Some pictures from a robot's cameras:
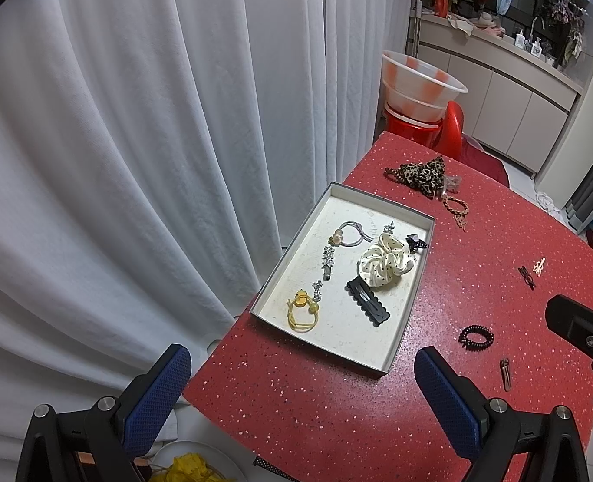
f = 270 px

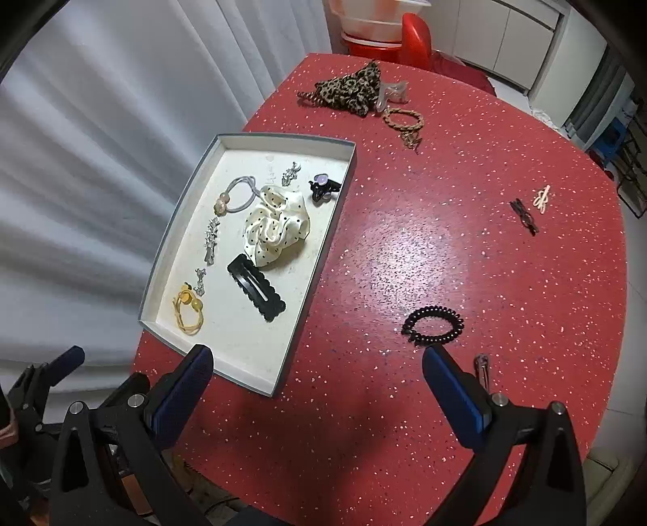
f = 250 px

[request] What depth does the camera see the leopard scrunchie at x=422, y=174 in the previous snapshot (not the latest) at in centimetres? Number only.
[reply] 50.3
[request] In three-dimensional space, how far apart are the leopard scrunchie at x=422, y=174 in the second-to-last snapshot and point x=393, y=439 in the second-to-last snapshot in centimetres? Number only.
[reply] 48.4
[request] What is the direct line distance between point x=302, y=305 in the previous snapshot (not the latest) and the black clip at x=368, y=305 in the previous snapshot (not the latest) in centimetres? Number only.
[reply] 9.7
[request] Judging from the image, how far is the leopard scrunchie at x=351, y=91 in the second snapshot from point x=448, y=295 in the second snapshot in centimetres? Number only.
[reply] 29.9
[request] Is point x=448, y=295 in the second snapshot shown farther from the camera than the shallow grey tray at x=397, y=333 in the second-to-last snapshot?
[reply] No.
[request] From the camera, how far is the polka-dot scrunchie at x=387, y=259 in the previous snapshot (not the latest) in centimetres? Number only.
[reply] 37.4
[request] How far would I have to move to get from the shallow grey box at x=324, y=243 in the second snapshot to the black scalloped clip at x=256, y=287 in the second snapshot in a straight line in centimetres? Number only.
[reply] 9.0
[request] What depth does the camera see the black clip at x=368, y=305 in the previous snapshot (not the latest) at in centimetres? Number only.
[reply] 37.2
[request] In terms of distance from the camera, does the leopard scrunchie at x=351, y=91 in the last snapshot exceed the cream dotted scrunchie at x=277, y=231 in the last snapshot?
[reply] Yes.
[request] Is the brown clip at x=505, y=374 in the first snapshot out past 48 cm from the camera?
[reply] No.
